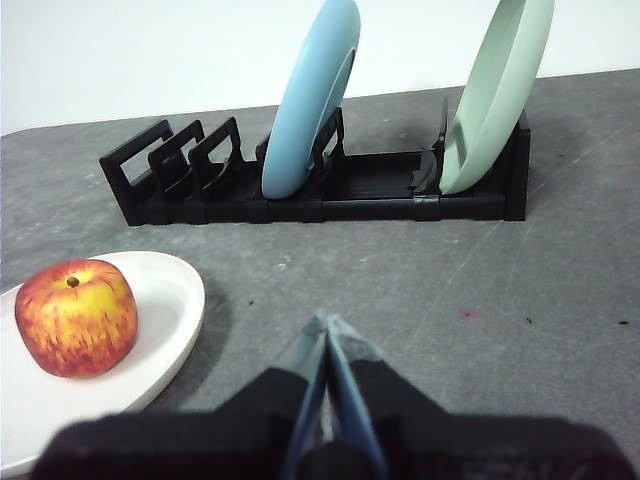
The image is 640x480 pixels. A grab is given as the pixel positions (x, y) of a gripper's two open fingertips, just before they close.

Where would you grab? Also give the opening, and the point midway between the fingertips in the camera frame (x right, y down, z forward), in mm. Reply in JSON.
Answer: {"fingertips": [[10, 355], [145, 282]], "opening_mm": 90, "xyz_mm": [-165, 53, 304]}

